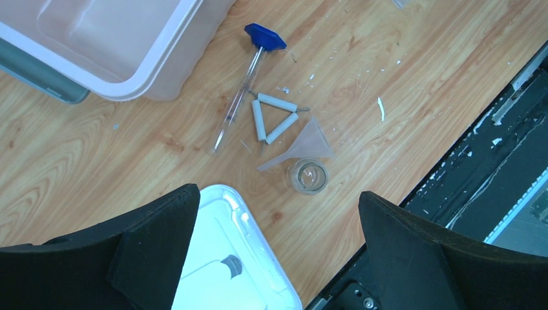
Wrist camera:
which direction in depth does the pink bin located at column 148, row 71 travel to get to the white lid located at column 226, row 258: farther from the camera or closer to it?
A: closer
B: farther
B
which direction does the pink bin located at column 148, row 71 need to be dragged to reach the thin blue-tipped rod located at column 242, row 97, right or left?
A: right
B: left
A
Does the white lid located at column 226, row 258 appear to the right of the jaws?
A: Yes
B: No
B
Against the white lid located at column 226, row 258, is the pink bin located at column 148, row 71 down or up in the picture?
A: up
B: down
A
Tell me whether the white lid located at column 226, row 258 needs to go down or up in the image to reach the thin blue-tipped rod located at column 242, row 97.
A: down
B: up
B
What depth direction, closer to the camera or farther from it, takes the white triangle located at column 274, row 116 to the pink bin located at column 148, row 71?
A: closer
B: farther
A
